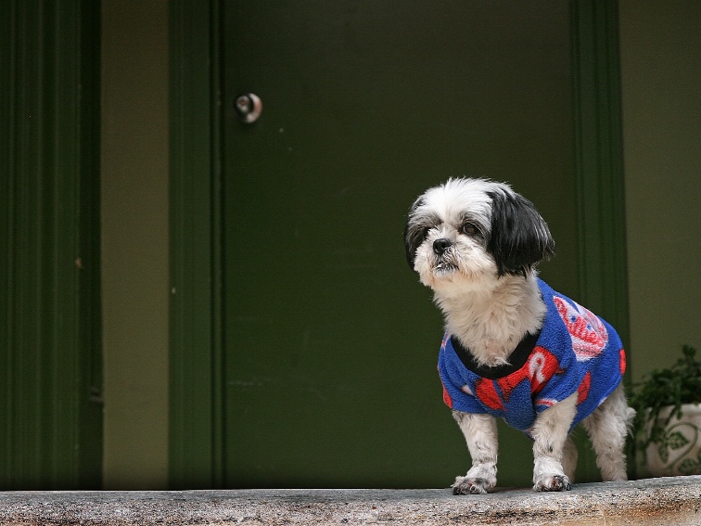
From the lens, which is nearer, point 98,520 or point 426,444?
point 98,520

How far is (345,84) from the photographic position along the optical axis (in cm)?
452

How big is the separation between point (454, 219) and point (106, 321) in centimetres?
220

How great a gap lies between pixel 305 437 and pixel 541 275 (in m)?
1.18

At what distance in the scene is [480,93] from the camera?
4475 mm

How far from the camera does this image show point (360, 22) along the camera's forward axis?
452cm

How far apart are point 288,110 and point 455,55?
2.42 feet

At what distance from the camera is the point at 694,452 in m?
3.72

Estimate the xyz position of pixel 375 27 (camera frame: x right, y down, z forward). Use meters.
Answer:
(0.11, -0.99, 4.51)

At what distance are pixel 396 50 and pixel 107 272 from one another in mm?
1525

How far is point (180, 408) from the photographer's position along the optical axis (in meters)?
4.39

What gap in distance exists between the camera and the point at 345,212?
449 cm

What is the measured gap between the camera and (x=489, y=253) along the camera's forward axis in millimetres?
2683

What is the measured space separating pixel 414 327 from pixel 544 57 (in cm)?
125

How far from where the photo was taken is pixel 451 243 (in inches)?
105

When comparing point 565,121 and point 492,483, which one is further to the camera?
point 565,121

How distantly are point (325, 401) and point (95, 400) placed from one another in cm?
94

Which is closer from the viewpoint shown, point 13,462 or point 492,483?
point 492,483

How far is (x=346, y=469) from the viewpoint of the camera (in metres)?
4.42

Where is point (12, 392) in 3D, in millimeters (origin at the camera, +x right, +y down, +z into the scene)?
(-1308, 502, 4152)

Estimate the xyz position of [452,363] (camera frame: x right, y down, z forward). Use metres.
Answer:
(0.27, 0.27, 2.87)
